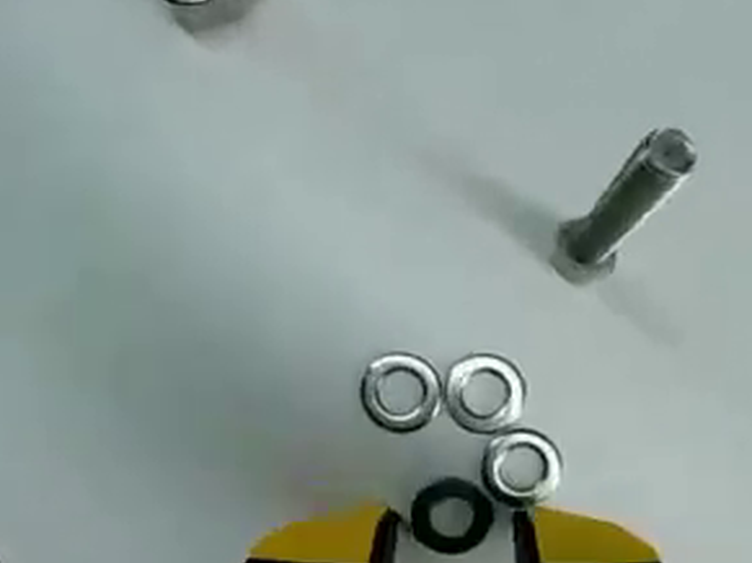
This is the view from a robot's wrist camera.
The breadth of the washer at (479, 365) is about 2.0 centimeters.
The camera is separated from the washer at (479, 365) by 13.2 centimeters.
